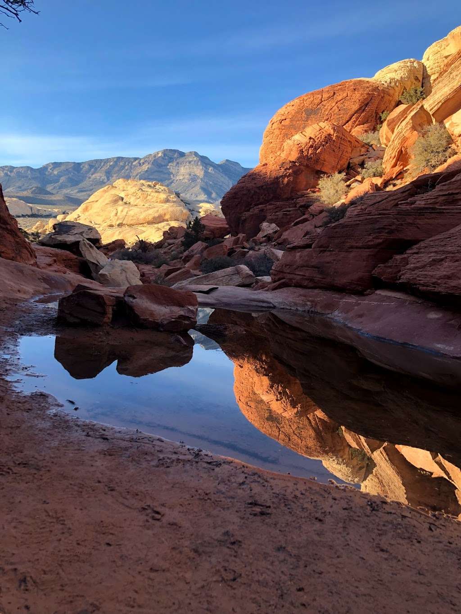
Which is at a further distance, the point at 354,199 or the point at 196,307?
the point at 354,199

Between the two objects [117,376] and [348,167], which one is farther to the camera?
[348,167]

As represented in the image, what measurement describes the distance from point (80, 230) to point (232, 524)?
2516cm

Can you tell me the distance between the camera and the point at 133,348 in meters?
8.13

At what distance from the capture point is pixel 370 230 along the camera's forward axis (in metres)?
13.4

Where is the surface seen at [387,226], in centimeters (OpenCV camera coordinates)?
(501, -259, 1290)

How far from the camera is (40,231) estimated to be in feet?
185

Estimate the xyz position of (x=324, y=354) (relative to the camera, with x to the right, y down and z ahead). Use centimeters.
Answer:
(208, 106, 897)

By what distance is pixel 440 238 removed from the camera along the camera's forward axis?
35.1 ft

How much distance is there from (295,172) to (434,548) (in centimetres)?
3115

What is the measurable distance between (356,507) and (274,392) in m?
3.26

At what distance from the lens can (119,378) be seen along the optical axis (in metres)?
6.23

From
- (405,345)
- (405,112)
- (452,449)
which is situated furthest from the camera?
(405,112)

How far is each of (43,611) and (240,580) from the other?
0.94 meters

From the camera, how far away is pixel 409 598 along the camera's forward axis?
2.05 m

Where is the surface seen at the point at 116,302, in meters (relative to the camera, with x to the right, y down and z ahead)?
(-2.85, -0.12, 10.09)

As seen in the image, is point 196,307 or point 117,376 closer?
point 117,376

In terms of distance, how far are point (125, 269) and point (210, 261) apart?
5.50 meters

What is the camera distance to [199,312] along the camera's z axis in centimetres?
1469

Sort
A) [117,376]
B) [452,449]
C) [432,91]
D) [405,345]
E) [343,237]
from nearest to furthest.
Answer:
[452,449] < [117,376] < [405,345] < [343,237] < [432,91]

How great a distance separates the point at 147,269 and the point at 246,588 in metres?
24.9

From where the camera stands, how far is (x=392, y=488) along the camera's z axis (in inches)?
136

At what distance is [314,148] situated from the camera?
30.3m
